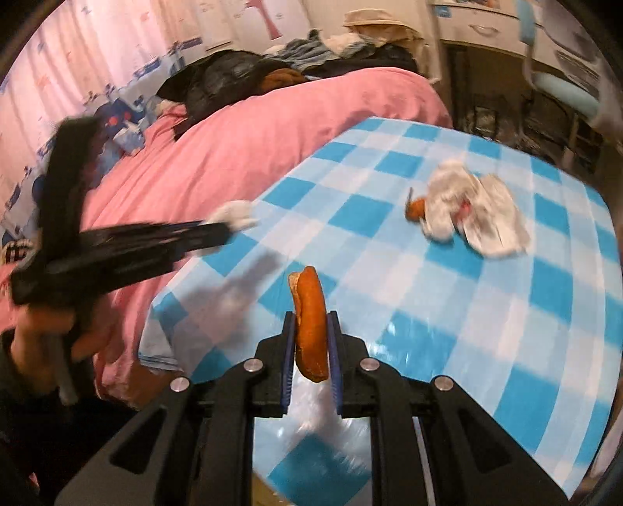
**I'm trying to figure out if point (185, 346) or point (169, 266) is closer to the camera. Which?**
point (169, 266)

**I'm trying to figure out if point (288, 329) or point (488, 154) is closer to the camera. Which?**
point (288, 329)

**I'm trying to figure out if point (404, 369) or point (454, 174) is closer to the camera. Which?**
point (404, 369)

**In the actual world, point (404, 369) is how far from point (454, 174), in metres?**
0.184 m

**How far is point (288, 329) away from point (315, 276), in metres?**
0.043 m

**Please compute the straight-line distance between point (185, 346) and point (169, 266). (Unit: metres)**
0.139 m

**How far away does point (315, 276) sit from the point where this was shot, in metres?**
0.136 m

